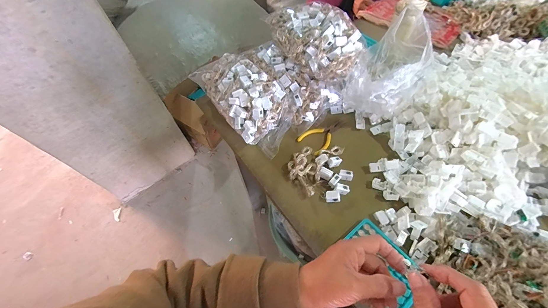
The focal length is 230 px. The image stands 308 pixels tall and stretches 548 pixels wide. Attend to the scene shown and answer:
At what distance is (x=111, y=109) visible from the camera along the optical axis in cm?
85.9

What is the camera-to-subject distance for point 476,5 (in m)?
0.75

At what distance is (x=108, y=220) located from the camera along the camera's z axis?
1.14 meters

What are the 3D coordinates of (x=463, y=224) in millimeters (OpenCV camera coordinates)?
(336, 125, 410)

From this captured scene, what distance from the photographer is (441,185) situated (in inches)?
16.31

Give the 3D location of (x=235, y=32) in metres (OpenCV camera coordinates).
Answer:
(-0.258, -0.810, 1.540)

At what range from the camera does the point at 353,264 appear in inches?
10.56

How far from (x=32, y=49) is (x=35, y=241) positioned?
96.6 centimetres

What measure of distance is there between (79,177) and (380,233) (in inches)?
59.80

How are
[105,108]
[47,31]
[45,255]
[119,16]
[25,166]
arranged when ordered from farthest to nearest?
[119,16] → [25,166] → [45,255] → [105,108] → [47,31]

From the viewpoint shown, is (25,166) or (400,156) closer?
(400,156)

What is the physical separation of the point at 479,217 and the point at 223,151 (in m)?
1.18

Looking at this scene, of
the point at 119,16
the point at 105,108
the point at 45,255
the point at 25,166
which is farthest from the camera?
the point at 119,16

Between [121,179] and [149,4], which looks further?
[149,4]

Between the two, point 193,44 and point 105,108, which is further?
point 193,44

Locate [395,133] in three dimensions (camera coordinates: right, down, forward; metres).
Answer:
(0.265, -0.044, 0.501)

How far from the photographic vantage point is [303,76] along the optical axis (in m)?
0.54

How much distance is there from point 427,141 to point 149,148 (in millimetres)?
1092

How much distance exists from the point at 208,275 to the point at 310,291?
0.13 metres

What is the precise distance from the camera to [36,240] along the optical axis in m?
1.08

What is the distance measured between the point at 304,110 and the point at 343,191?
0.672 feet

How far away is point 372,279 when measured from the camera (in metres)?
0.25

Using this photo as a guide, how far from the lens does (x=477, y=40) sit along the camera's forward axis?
67.9cm
